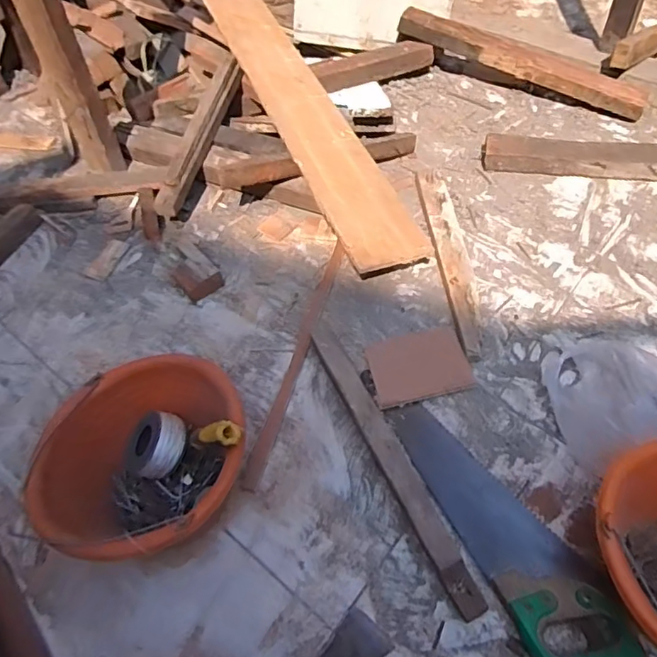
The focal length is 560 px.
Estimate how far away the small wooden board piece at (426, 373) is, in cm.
92.4
